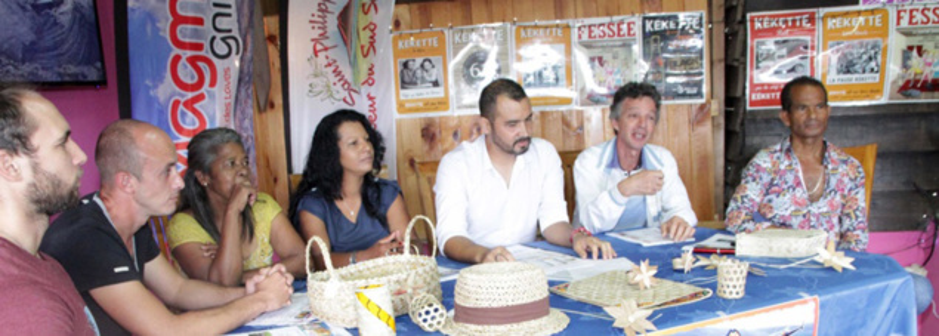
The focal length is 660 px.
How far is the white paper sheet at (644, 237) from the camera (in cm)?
250.6
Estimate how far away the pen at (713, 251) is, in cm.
215.6
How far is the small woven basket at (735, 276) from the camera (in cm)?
166.5
